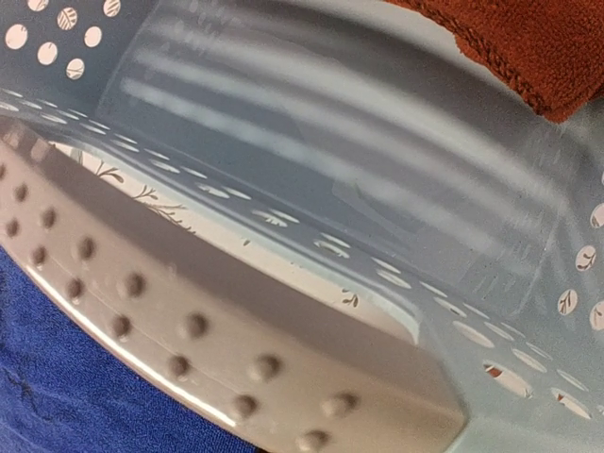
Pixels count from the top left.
**Question:** For this image, determine the depth of the spot at (377, 176). (in m) No need to be exact. Reply in plain English.
**Answer:** About 0.10 m.

**Question:** Depth to the spot at (455, 75), please. (in m) No need to be exact. Reply in plain English.
**Answer:** That's 0.10 m.

**Question:** What is the true 3D distance from the spot at (439, 96) to the spot at (225, 156), in m? No need to be exact. Reply in plain English.
**Answer:** The distance is about 0.08 m.

